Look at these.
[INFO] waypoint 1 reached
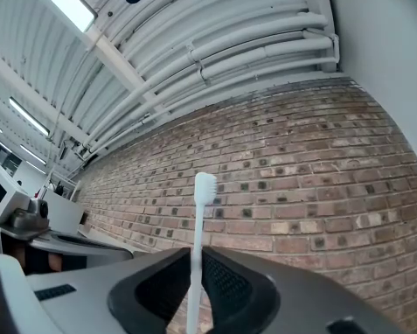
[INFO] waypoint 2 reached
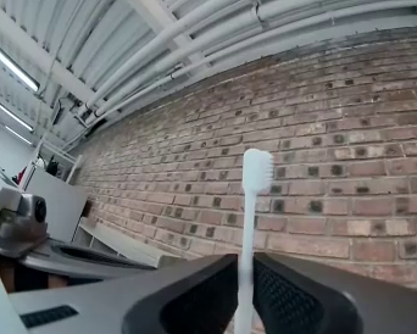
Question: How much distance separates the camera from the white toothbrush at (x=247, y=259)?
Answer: Roughly 0.106 m from the viewpoint.

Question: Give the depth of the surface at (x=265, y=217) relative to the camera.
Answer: 0.554 m.

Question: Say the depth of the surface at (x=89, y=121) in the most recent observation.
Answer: 2.455 m or so.

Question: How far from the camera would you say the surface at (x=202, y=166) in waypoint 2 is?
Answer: Estimated at 0.852 m.

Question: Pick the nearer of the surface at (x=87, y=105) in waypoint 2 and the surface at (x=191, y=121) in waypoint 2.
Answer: That's the surface at (x=191, y=121) in waypoint 2.

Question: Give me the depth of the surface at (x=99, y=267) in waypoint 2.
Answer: Its depth is about 0.111 m.

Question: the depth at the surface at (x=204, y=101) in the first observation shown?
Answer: The surface at (x=204, y=101) in the first observation shown sits about 1.155 m away.

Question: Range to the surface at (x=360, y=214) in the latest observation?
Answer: Around 0.380 m.

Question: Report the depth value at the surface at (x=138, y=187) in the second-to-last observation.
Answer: Estimated at 0.909 m.

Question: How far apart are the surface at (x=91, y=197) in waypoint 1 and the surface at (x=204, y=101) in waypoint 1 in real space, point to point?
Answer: Best guess: 1.723 m.

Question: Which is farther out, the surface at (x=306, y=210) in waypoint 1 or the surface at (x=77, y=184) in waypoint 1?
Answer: I think the surface at (x=77, y=184) in waypoint 1.

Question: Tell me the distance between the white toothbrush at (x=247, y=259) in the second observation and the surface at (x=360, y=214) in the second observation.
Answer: ~0.467 m

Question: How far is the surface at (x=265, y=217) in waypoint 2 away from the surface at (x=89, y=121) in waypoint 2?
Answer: It comes to 2.780 m.

